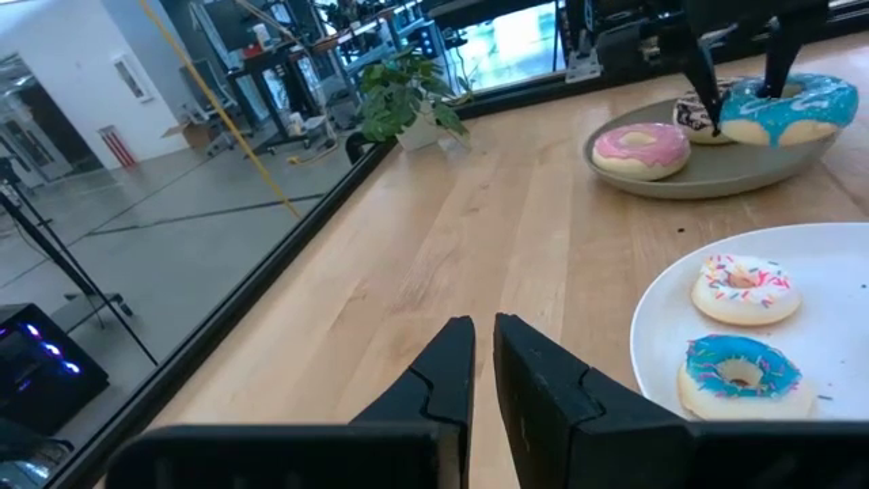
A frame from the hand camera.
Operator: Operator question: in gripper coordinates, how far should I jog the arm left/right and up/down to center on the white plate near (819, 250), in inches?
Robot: In the gripper's frame, pointing the fingers straight at the white plate near (819, 250) calls for a shift of 8.8 inches to the right and 1.5 inches down.
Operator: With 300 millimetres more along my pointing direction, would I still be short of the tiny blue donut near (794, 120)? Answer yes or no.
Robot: No
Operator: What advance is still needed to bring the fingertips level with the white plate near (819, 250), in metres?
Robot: Estimated 0.156 metres.
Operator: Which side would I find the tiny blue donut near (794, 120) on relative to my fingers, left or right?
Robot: For the tiny blue donut near (794, 120), it's right.
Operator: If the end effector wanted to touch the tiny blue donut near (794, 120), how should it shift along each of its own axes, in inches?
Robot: The hand-frame displacement from the fingertips to the tiny blue donut near (794, 120) is 9.6 inches to the right, 1.4 inches up and 9.0 inches forward.
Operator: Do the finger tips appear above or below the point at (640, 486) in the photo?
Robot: The finger tips appear above the point at (640, 486) in the photo.
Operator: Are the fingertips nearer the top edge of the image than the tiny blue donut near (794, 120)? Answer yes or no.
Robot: No.
